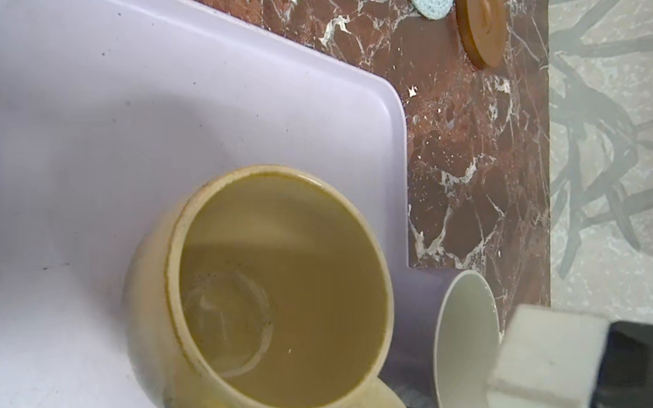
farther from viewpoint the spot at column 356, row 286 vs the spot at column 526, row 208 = The spot at column 526, row 208.
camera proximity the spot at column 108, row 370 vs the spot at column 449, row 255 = The spot at column 108, row 370.
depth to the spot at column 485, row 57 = 20.6 in.
